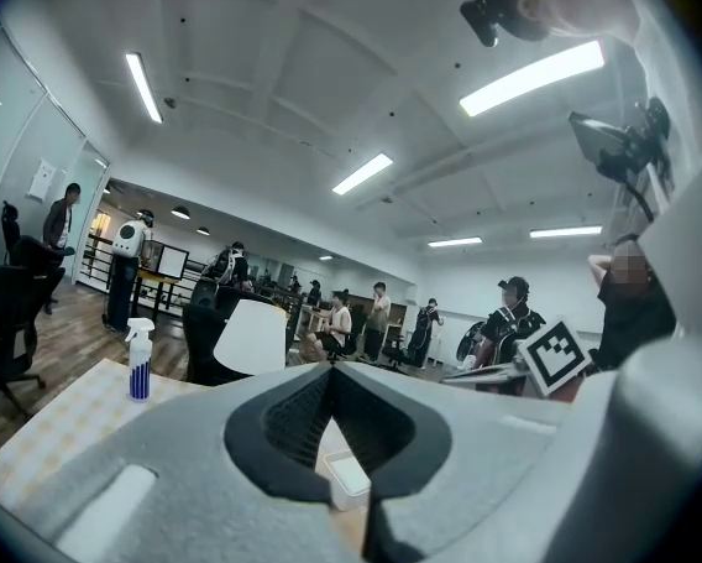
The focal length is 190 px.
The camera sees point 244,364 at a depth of 0.41 metres.
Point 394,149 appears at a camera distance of 2.53 metres.
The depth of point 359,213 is 4.36 metres.
